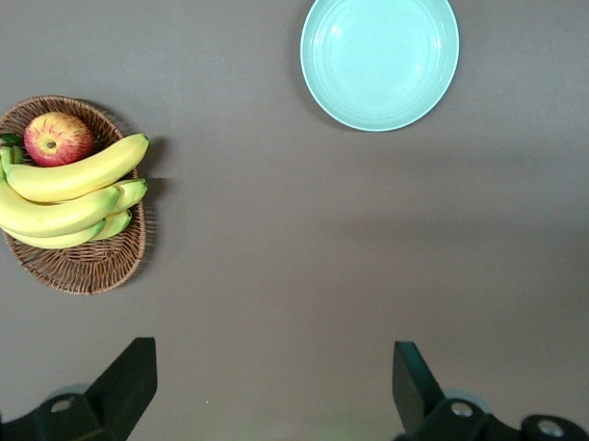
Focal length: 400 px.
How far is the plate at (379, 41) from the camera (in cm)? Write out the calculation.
Real span ≈ 19.8 cm
Opposite edges: (300, 47), (458, 47)
Apparent span = 458 − 300 = 158 px
Depth = focal length × real span ÷ apparent span = 400 × 19.8 ÷ 158 = 50.1 cm
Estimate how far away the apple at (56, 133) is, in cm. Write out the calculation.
Real span ≈ 6.3 cm
Opposite edges: (51, 113), (64, 163)
Apparent span = √((64 − 51)² + (163 − 113)²) = 52 px
Depth = focal length × real span ÷ apparent span = 400 × 6.3 ÷ 52 = 48.5 cm
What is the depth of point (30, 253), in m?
0.574
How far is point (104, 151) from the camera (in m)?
0.500
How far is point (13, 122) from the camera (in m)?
0.524
